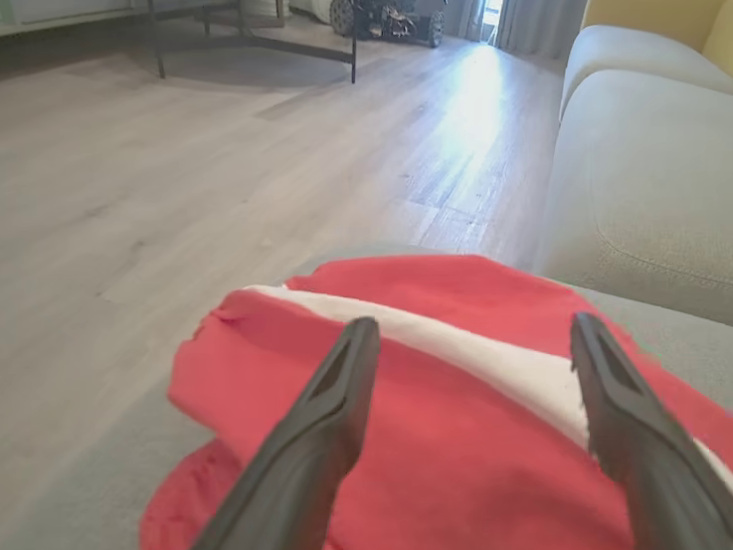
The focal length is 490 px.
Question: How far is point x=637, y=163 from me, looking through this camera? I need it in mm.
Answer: 656 mm

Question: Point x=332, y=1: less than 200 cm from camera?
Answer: no

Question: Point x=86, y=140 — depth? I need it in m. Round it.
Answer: 1.44 m

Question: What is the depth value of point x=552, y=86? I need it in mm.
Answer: 2543 mm

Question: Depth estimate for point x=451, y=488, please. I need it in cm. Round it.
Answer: 12 cm

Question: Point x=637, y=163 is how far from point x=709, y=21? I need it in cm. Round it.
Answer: 214 cm

